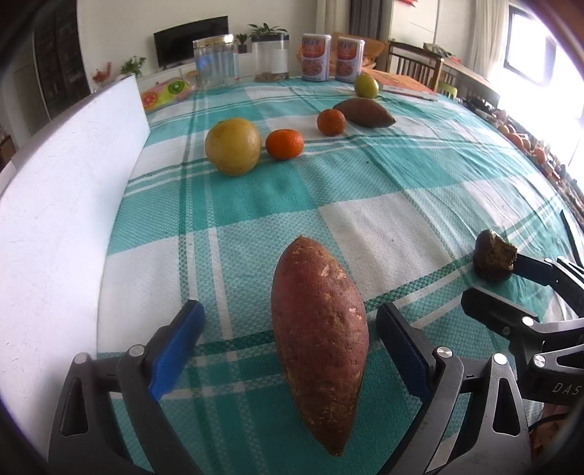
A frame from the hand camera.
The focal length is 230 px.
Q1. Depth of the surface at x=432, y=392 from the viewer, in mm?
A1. 48mm

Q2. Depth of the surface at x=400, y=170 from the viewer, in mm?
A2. 195mm

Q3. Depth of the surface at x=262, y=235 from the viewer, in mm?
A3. 146mm

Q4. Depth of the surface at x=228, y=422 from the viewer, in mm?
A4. 79mm

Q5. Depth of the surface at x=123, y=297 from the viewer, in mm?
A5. 114mm

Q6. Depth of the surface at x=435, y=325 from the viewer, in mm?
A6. 105mm

